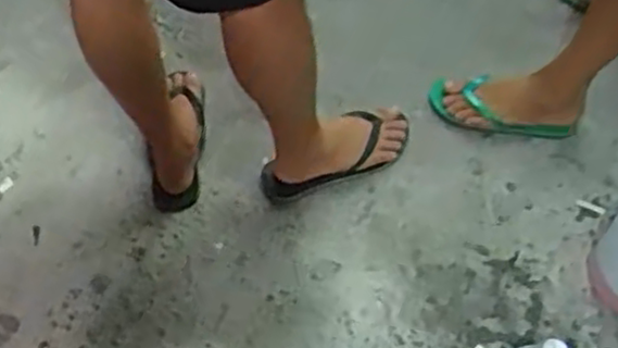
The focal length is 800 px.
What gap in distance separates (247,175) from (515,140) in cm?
46.9

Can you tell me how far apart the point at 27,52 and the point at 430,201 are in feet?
2.642

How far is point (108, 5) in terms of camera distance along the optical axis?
1.014 meters

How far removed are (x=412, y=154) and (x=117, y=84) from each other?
1.729 feet

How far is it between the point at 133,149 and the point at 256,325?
381mm

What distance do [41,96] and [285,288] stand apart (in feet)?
1.948

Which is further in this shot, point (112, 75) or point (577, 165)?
point (577, 165)

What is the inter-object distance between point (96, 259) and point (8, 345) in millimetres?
195

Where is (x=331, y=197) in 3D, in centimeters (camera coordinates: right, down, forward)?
(3.8, 4.0, 136.0)

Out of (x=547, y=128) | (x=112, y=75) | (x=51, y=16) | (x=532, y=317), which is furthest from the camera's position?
(x=51, y=16)

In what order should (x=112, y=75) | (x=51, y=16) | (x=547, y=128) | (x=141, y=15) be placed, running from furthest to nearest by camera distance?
(x=51, y=16)
(x=547, y=128)
(x=112, y=75)
(x=141, y=15)

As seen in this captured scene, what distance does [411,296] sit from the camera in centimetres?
128.4

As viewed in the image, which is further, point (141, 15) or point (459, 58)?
point (459, 58)

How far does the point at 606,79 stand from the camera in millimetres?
1476

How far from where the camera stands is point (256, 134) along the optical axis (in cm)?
142.8

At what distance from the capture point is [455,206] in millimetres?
1358

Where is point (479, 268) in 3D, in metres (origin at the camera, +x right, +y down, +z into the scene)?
(0.281, 0.155, 1.333)

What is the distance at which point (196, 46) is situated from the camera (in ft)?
4.939

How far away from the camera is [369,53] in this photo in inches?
64.49

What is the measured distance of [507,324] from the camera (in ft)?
4.141

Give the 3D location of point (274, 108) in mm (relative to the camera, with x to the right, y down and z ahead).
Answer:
(-53, -100, 1209)

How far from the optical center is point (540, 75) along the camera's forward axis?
138.5cm

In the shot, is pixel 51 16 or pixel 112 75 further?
pixel 51 16
